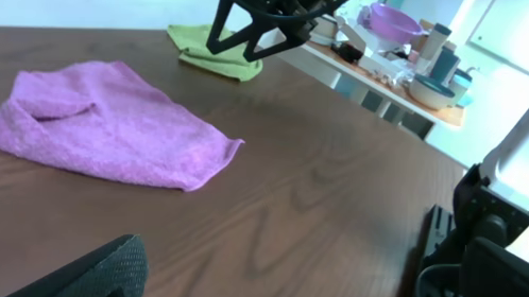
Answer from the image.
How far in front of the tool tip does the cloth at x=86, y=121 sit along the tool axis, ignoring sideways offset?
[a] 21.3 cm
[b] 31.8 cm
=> b
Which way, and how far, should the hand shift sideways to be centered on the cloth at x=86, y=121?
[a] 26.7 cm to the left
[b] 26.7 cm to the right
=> a
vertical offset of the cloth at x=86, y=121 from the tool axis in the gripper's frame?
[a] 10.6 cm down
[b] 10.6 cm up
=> a
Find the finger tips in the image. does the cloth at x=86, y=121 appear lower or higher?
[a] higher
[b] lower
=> a
